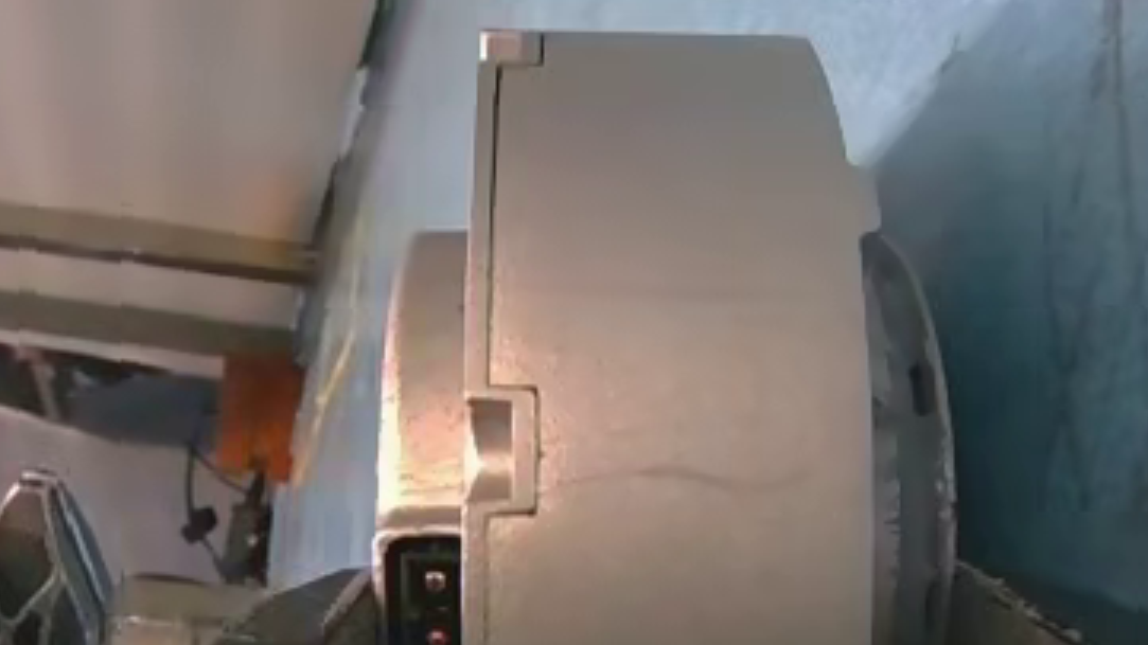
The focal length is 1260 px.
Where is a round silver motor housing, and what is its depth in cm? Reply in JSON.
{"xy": [666, 538], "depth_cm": 8.5}
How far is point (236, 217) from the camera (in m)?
0.986
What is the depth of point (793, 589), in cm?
8.5
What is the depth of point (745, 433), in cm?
8.6
